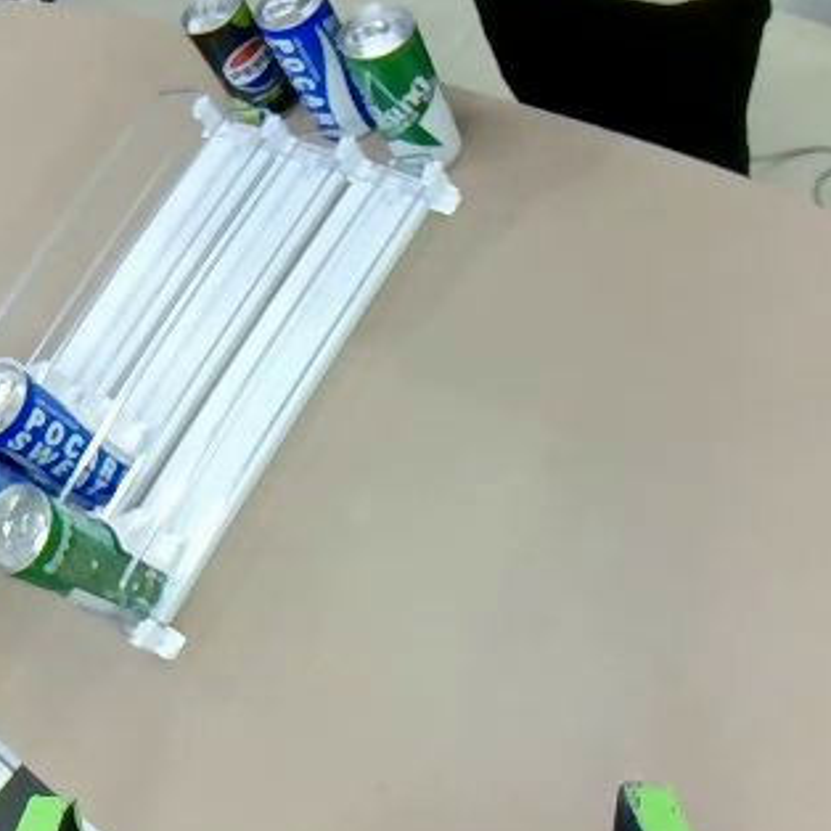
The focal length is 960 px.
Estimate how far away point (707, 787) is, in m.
0.494
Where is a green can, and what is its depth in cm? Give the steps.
Position in the image: (43, 543)
Edge pixels: (55, 591), (90, 519)
Apparent size = √((90 − 55)² + (591 − 519)²) = 80 px
Actual size ≈ 4.6 cm
Distance from the camera = focal length × actual size ÷ apparent size = 960 × 4.6 ÷ 80 = 55.2 cm
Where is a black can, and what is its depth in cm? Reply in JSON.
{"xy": [220, 27], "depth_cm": 64.2}
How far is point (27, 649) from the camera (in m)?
0.660
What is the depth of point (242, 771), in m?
0.581
